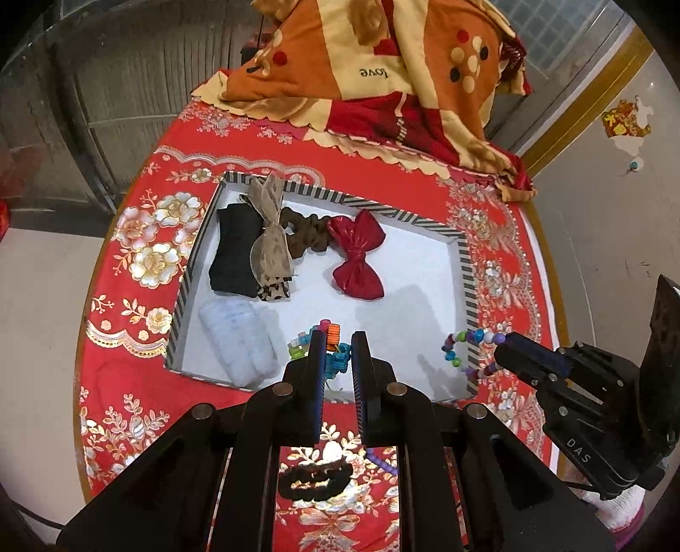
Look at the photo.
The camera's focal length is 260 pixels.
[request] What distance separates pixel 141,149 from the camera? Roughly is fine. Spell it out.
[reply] Seventy-one centimetres.
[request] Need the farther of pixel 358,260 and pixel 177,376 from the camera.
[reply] Pixel 358,260.
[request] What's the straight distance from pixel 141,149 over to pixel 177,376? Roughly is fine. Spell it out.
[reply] Ninety-seven centimetres.
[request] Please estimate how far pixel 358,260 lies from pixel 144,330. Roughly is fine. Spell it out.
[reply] Twenty-five centimetres.
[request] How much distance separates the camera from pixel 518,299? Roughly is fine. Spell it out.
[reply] Thirty-eight centimetres.
